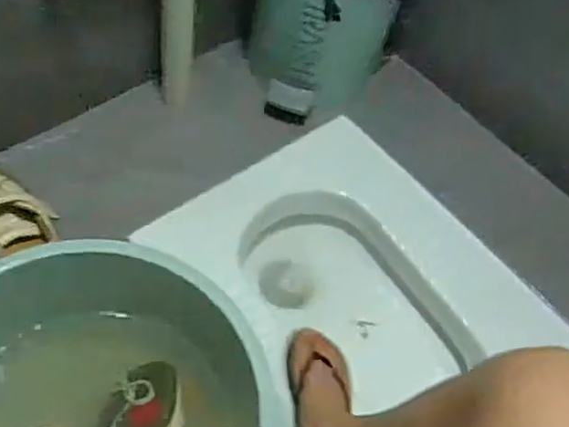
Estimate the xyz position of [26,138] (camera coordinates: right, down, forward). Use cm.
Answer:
(-43.1, -12.6, 103.7)

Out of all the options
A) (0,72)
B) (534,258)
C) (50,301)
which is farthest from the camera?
(534,258)

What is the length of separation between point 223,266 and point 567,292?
0.63 m

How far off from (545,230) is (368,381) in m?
0.42

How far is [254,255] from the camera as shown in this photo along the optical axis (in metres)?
1.10

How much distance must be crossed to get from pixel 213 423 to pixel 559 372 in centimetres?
43.2

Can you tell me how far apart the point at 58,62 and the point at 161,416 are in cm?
61.1

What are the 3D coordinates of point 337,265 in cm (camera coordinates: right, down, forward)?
(8.5, 8.8, 107.7)

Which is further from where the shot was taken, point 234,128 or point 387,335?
point 234,128

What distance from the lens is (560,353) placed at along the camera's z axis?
455 mm

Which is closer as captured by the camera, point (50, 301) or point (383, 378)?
point (50, 301)

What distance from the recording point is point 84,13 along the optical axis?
100.2 cm

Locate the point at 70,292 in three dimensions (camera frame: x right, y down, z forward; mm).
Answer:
(-249, 92, 722)

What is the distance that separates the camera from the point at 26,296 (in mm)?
699

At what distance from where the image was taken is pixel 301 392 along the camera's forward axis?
841mm

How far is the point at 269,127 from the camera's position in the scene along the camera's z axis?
1.15 metres

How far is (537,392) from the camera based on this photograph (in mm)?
450

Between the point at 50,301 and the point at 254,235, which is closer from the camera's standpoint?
the point at 50,301

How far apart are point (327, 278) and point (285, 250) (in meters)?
0.08

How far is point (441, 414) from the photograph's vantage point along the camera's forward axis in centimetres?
48.4

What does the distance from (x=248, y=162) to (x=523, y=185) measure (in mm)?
495

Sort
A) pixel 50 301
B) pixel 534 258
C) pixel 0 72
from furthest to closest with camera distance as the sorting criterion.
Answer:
pixel 534 258
pixel 0 72
pixel 50 301

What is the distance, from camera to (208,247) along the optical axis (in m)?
1.02
